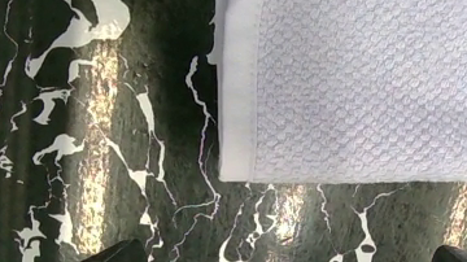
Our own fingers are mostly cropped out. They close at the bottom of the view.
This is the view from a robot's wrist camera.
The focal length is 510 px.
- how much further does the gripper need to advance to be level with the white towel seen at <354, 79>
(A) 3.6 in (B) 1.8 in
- (A)
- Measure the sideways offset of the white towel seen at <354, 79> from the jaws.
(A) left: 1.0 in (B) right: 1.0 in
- (B)
